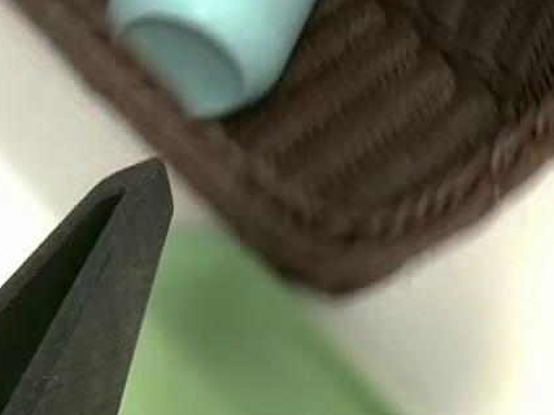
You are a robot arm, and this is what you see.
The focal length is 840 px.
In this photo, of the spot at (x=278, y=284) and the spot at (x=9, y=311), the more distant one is the spot at (x=278, y=284).
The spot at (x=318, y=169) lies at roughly 0.349 m from the camera.
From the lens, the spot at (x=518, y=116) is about 0.366 m away.
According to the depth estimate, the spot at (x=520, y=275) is 0.338 m from the camera.
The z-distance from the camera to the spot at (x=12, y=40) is 0.386 m.
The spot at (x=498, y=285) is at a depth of 0.334 m.
